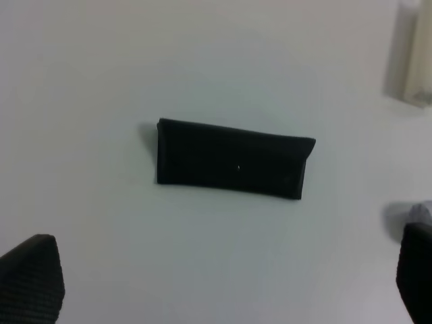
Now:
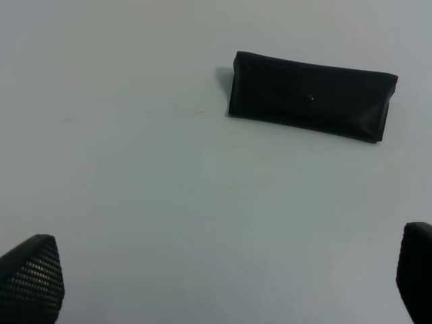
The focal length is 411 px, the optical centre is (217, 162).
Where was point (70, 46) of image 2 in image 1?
out of view
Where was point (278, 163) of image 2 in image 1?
[211, 231]
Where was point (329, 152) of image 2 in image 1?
[257, 213]
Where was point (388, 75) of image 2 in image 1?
[306, 139]
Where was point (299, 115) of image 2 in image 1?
[227, 180]
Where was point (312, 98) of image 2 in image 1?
[239, 165]
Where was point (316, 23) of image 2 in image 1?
[236, 58]
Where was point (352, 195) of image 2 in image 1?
[278, 257]
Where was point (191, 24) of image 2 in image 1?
[102, 66]
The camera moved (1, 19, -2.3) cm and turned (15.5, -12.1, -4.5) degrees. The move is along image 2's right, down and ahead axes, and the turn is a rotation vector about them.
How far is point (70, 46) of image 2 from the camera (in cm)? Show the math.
Match in image 1: out of view, so can't triangulate
Estimated depth ≈ 50.1 cm
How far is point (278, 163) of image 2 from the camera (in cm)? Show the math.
Match in image 1: (211, 231)
Lens distortion: small
With the camera's turn undone = (211, 231) rotated by (-15.5, 12.1, 4.5) degrees = (292, 360)
Disparity in y = 360 - 163 = 197 px
Pixels from centre = 360 - 162 = 198 px
Depth = (focal length × move down - pixels from centre × move ahead) / disparity = (411 × 19 - 198 × (-2.3)) / 197 = (7809 - (-455.4)) / 197 = 8264.4 / 197 = 42.0 cm
